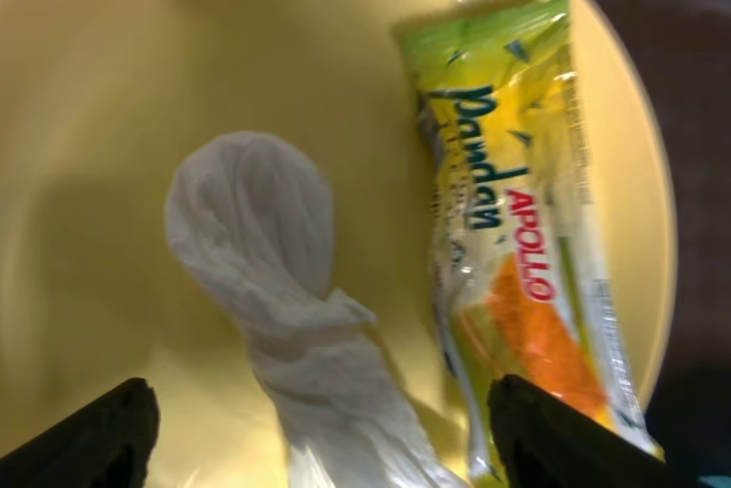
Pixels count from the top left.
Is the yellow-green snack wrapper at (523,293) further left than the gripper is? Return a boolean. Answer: false
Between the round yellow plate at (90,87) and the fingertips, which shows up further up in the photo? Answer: In the photo, the round yellow plate at (90,87) appears further up.
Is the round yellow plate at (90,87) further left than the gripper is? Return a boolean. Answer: true
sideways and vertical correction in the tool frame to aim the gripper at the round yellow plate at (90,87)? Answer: The gripper should go 5.1 centimeters left and 6.1 centimeters up.
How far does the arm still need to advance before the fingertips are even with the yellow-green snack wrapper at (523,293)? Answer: I'd say 3.3 centimeters.
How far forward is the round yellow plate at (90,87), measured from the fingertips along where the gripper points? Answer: 3.2 centimeters or so.
